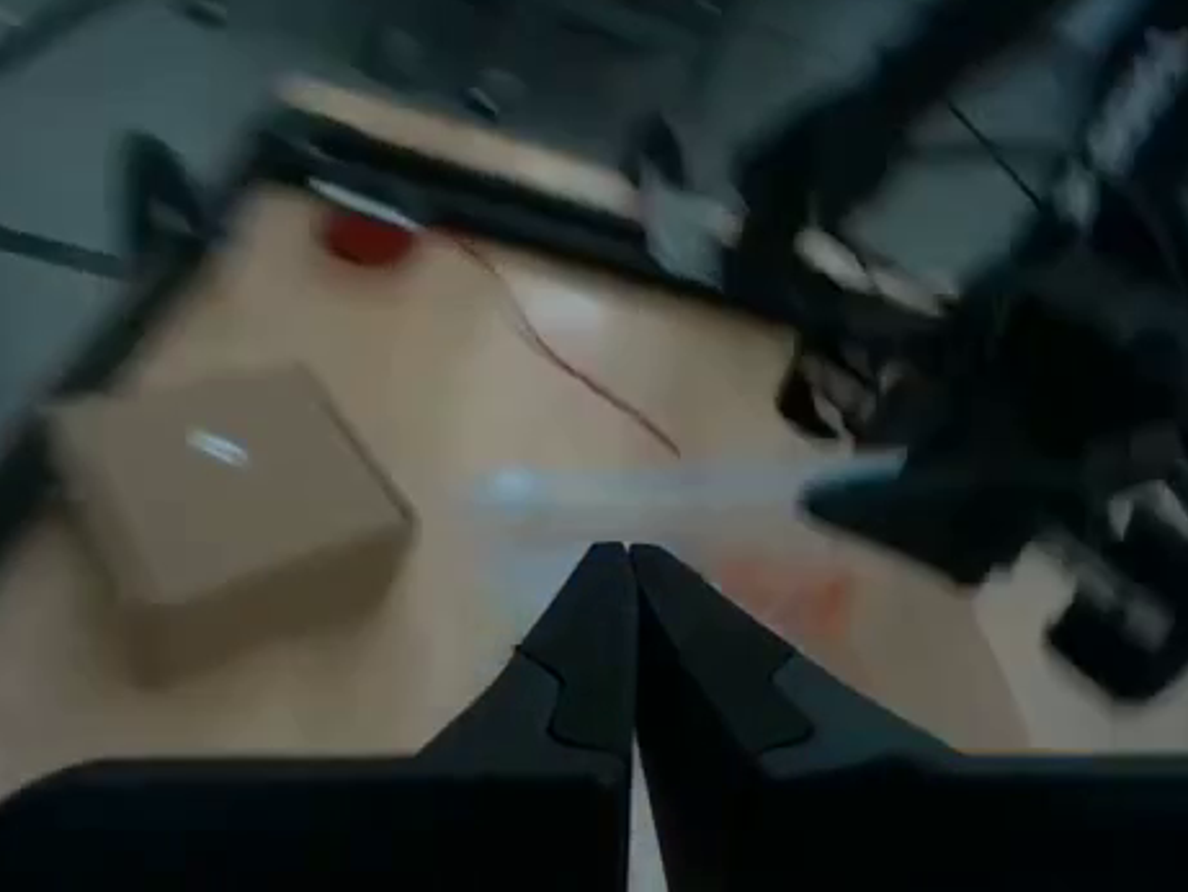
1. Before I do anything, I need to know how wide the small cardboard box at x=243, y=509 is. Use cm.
10.3 cm.
